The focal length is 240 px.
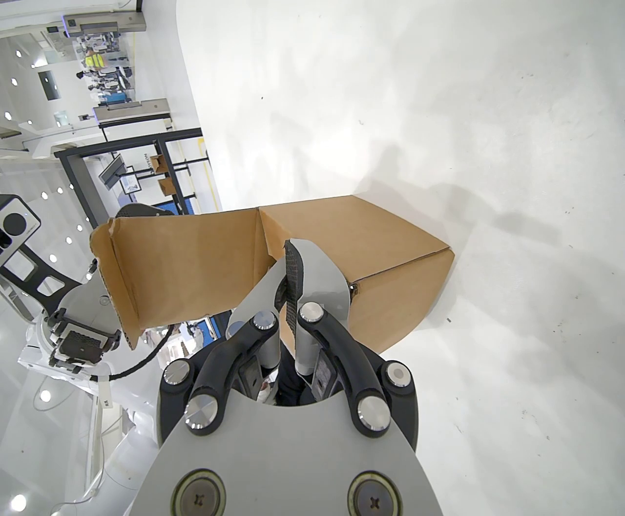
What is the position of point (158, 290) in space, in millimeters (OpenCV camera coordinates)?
(-86, 21, 153)

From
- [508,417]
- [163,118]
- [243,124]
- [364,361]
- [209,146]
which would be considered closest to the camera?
[364,361]

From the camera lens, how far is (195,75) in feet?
1.187

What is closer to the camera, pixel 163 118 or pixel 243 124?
pixel 243 124

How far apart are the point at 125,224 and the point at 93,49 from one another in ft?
18.791

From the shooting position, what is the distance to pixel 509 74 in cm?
7.8

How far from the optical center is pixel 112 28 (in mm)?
2833

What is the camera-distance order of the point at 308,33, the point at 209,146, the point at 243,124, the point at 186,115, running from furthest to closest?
1. the point at 186,115
2. the point at 209,146
3. the point at 243,124
4. the point at 308,33

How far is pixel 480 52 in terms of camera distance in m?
0.082

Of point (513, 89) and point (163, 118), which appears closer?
point (513, 89)

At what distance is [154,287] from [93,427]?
5.986 m

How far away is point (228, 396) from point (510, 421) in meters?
0.173

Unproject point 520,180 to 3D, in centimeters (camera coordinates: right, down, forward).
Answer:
(9.5, -3.2, 8.8)

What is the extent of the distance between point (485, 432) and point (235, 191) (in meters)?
0.424

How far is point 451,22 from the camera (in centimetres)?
8.6

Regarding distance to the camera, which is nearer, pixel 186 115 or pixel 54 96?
pixel 186 115

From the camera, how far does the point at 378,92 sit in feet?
0.422

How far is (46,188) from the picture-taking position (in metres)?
4.223

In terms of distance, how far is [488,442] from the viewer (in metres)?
0.147

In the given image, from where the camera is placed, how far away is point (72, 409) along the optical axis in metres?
4.036

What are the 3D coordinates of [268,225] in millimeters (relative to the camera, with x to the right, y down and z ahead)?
(-16, -19, 143)

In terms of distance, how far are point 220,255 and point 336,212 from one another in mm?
75

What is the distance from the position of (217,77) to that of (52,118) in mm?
5967
